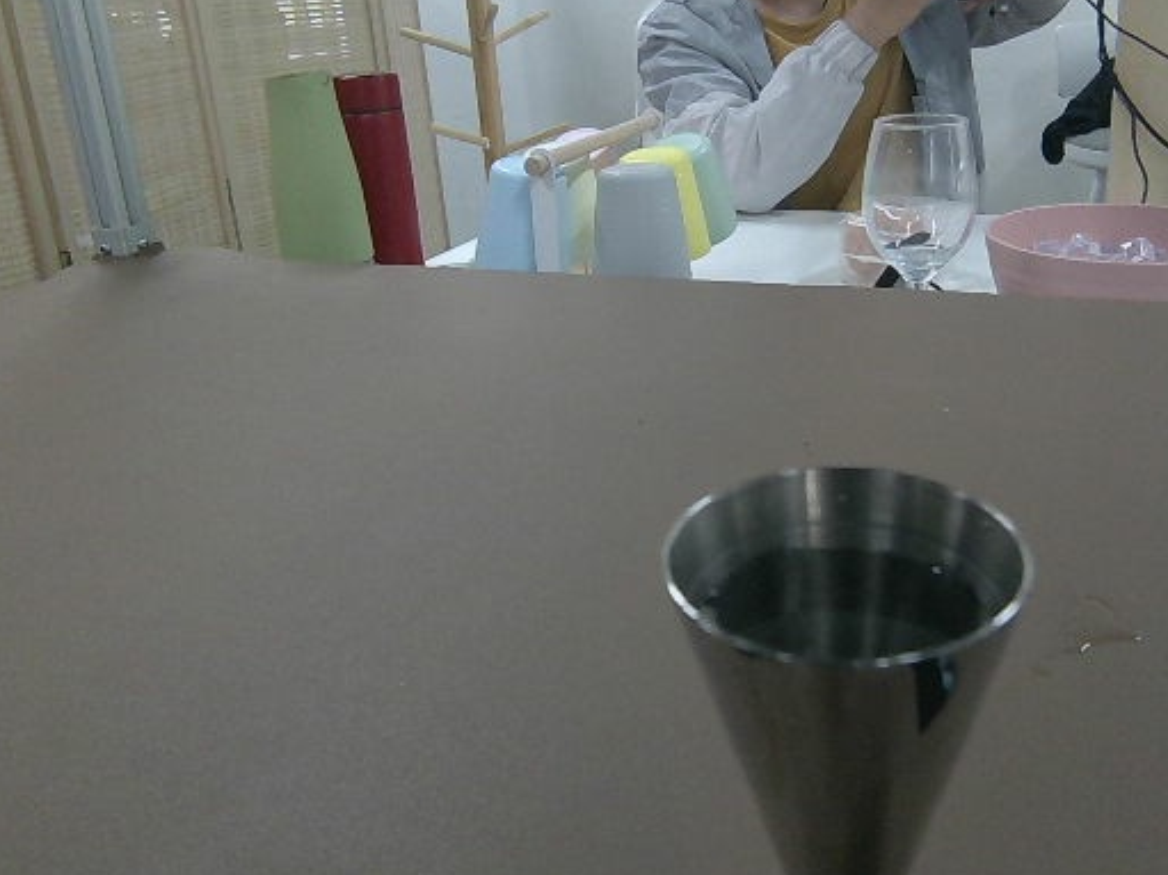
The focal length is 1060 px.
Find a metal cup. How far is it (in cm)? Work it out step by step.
Position in the image: (851, 599)
Opposite edges: (806, 471), (940, 792)
Size in pixels = sqrt((940 - 806)^2 + (792 - 471)^2) = 348 px
True size: about 4.7 cm
Distance = focal length * true size / size in pixels = 1060 * 4.7 / 348 = 14.3 cm
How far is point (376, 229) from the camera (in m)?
0.910
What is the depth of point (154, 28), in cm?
146.1
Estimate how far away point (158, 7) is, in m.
1.469
